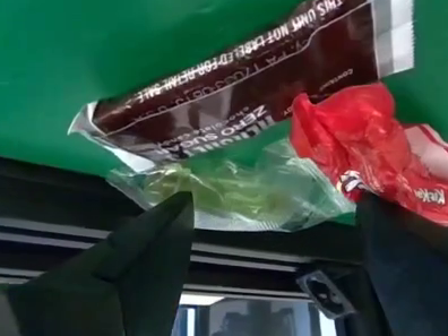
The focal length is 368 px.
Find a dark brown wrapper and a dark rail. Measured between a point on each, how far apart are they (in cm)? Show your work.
Dark brown wrapper: pixel (256, 66), depth ≈ 7.1 cm
Dark rail: pixel (19, 182), depth ≈ 10.7 cm
Gap in the image plane ≈ 7.3 cm
Depth gap = 10.7 − 7.1 = 3.6 cm
Distance = √(gap in the image plane² + depth gap²) = √(7.3² + 3.6²) = 8.1 cm
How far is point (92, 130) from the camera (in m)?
0.084
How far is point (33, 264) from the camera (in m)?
0.119
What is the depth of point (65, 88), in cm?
8.2
